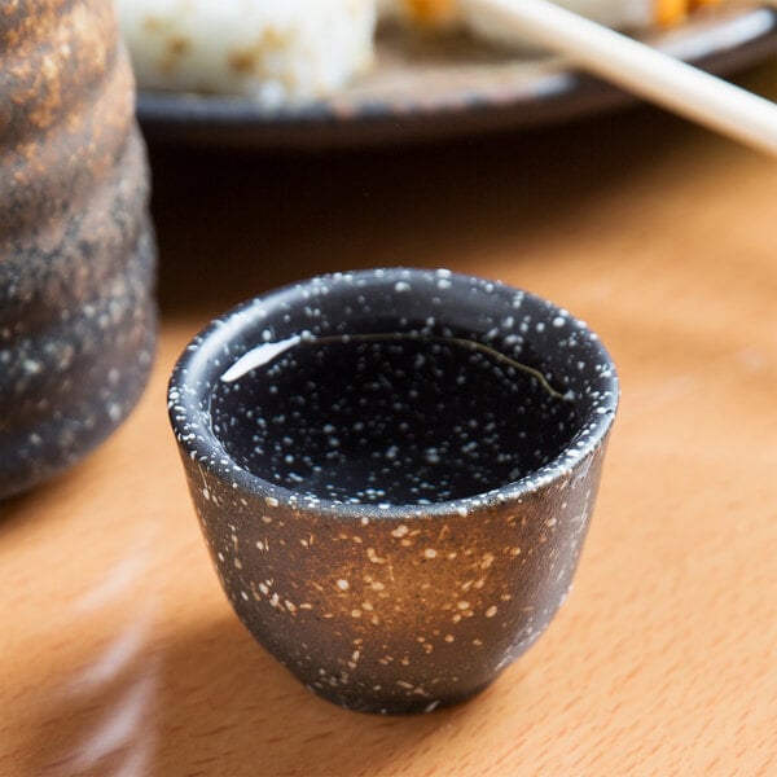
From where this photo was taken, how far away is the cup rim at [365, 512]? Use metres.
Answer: 0.241 m from the camera.
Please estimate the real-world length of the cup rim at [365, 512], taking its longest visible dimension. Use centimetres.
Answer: It's 5.4 cm long.
